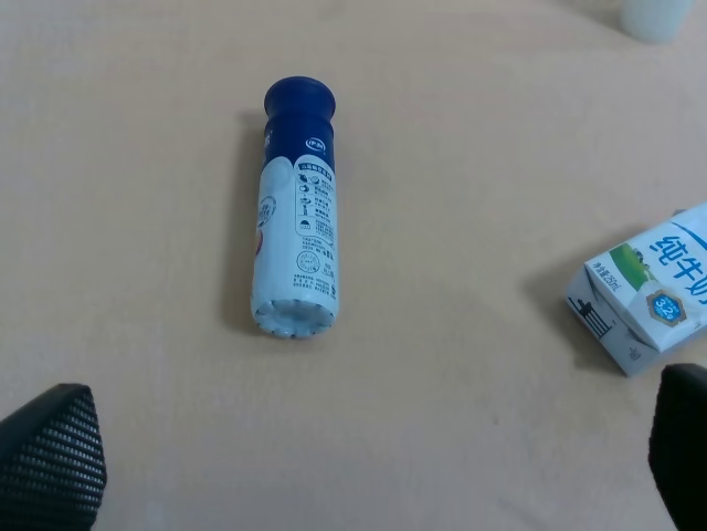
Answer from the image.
the table near (x=464, y=199) range from camera (inches)	18.2
range to the point at (x=548, y=212) (inches)	18.1
the point at (x=428, y=131) z-depth (inches)	19.5
closest between the point at (x=193, y=82) and the point at (x=378, y=315)	point at (x=378, y=315)
estimated depth of the point at (x=537, y=302) (inches)	16.5
